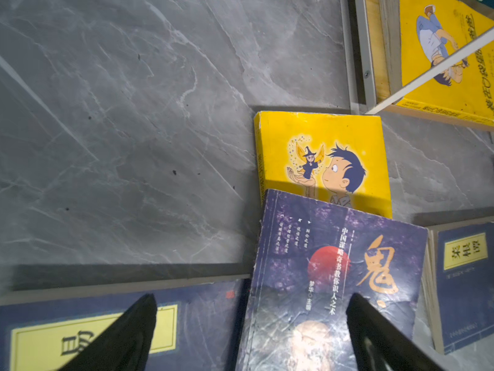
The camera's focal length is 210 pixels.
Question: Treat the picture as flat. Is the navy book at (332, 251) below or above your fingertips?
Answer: above

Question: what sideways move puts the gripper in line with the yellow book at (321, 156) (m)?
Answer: 0.073 metres to the right

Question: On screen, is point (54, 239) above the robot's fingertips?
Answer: yes

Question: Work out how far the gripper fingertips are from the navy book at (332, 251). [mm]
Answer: 112 millimetres

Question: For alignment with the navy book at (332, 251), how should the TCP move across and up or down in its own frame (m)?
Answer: 0.071 metres to the right, 0.040 metres down

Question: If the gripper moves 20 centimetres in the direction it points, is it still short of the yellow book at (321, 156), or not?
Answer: no

